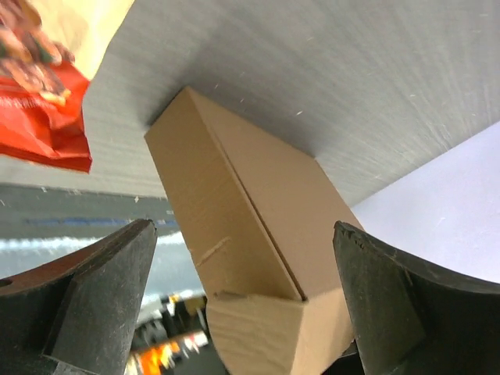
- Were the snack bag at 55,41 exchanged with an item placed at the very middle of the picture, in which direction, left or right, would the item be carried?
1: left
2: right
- 1
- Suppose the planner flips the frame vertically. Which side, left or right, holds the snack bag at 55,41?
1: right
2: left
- 2
